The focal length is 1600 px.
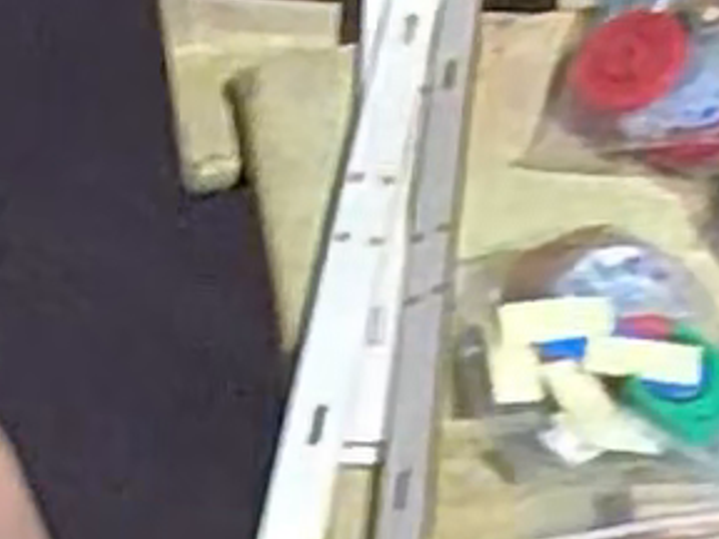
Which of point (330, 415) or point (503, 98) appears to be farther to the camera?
point (503, 98)

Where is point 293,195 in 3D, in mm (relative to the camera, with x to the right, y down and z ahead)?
(-18, -21, 448)

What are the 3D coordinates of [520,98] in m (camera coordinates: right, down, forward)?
(0.048, -0.050, 0.470)

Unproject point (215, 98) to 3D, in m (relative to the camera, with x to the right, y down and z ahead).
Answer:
(-0.043, -0.051, 0.485)

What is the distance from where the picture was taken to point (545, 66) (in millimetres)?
474

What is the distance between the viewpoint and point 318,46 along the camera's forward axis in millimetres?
493

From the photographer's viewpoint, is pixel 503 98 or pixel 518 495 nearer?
pixel 518 495

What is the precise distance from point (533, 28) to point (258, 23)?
0.288 ft

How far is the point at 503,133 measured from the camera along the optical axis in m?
0.466

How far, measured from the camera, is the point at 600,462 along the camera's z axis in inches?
15.49

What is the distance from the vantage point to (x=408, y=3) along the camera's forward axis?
0.481m

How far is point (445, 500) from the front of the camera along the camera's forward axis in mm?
402

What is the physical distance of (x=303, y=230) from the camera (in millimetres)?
440

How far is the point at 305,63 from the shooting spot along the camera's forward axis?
482mm

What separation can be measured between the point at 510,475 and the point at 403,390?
0.114ft

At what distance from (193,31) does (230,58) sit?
0.069 ft

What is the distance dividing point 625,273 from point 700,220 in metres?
0.046

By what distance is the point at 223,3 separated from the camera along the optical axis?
0.511 metres

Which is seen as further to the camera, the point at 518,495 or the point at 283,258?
the point at 283,258

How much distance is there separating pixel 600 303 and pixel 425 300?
0.046 metres

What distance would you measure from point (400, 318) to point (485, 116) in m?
0.081
